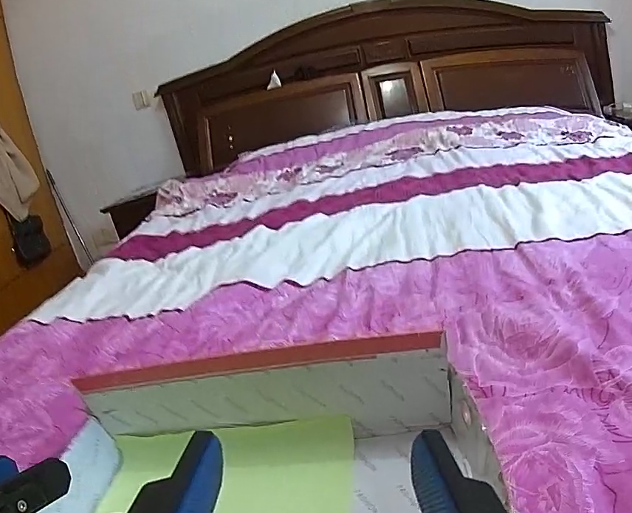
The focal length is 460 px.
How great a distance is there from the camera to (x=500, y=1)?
1636mm

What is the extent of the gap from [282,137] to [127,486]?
68.24 inches

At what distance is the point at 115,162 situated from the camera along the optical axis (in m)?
2.159

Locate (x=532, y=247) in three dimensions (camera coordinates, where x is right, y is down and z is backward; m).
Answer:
(0.263, -0.018, -0.510)

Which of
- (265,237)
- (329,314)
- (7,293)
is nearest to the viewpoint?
(329,314)

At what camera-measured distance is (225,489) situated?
27.2cm

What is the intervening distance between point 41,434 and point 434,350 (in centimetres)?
36.7

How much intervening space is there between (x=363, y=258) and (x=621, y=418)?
400 millimetres

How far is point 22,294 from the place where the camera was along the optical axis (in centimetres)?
193.4

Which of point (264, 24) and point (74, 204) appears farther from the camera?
point (74, 204)

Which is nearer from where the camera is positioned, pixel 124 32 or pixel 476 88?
pixel 476 88

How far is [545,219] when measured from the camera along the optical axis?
59.0 centimetres

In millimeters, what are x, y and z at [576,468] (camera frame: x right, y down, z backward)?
(154, 117, -210)

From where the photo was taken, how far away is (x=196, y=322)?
0.504 meters

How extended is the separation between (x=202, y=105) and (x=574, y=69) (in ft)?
5.404

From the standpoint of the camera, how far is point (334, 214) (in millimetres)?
830

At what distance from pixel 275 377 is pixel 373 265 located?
316 millimetres

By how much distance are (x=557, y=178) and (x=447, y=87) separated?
1079 millimetres

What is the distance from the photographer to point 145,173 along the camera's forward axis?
7.099ft

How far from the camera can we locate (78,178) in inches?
87.23

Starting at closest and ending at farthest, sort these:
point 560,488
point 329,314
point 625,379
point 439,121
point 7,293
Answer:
point 560,488
point 625,379
point 329,314
point 439,121
point 7,293

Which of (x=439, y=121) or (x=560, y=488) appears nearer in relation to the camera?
(x=560, y=488)

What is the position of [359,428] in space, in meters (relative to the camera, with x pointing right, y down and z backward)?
(0.030, 0.116, -0.290)
